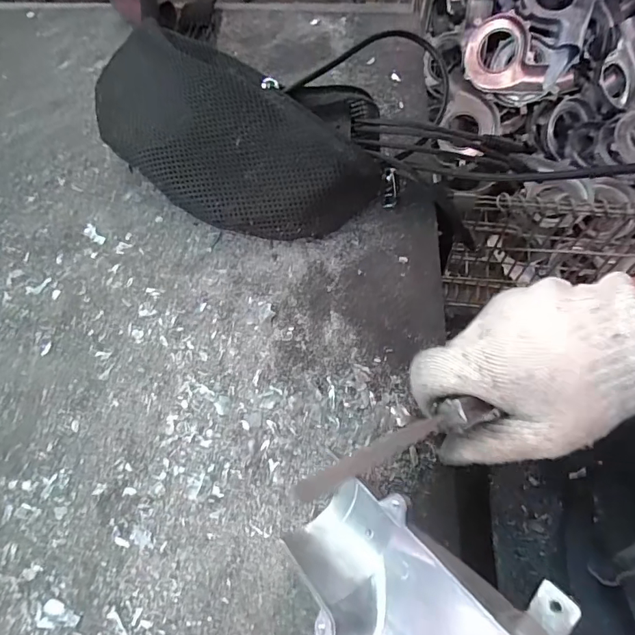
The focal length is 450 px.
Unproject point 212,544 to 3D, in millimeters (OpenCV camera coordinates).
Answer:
(-64, 138, 275)

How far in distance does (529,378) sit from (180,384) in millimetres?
225

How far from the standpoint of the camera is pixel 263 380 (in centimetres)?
31.9

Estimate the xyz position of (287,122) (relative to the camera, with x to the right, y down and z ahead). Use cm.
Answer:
(-2.3, -14.8, 34.3)

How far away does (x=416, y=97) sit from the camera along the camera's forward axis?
0.432 metres

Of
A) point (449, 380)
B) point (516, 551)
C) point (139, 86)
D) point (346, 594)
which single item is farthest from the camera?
point (139, 86)

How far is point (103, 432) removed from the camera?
1.003 feet

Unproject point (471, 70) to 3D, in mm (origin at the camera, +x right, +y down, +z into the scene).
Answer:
(356, -573, 1044)

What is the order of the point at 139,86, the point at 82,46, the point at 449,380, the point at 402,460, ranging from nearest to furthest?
1. the point at 449,380
2. the point at 402,460
3. the point at 139,86
4. the point at 82,46

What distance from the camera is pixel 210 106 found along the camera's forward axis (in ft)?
1.134

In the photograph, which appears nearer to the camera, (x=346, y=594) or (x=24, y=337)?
(x=346, y=594)

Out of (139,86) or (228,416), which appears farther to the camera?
(139,86)

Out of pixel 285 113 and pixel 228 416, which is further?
pixel 285 113

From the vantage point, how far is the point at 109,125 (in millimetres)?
373

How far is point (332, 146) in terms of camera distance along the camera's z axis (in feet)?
1.114

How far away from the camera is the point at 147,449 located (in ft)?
0.988

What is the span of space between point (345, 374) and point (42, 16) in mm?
522

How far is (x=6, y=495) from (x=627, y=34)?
1.367m

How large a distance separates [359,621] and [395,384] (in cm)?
14.4

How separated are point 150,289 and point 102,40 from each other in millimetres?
317

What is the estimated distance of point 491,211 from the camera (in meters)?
0.729

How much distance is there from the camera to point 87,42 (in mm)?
479

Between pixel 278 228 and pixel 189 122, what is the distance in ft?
0.347
